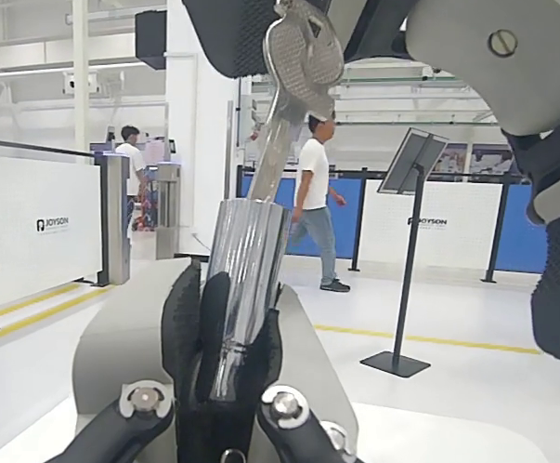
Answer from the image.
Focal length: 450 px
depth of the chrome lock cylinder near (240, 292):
0.1 metres.
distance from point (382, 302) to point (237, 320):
4.0 metres.
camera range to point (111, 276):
3.9 metres.
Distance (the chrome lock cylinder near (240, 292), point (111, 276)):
4.1 metres.
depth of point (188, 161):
5.2 metres.
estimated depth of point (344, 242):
5.5 metres.
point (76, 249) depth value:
3.5 metres.
